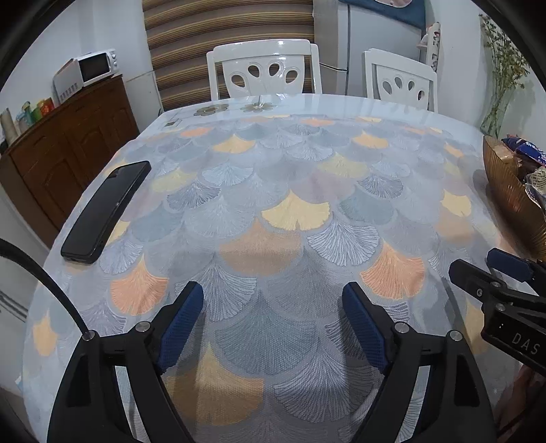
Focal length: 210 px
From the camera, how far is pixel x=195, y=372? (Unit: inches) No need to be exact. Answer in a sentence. The camera is 3 in from pixel x=195, y=372.
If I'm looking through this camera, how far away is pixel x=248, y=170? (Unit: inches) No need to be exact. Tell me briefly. Around 8 in.
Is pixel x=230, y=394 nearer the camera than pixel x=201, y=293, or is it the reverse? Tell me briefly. Should be pixel x=230, y=394.
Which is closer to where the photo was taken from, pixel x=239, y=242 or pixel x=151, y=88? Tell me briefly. Closer: pixel x=239, y=242
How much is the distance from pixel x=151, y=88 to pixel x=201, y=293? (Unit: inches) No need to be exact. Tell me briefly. Straight line: 69 in.
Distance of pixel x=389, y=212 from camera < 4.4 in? no
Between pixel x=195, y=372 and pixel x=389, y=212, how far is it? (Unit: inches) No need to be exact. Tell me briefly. Approximately 7 in.
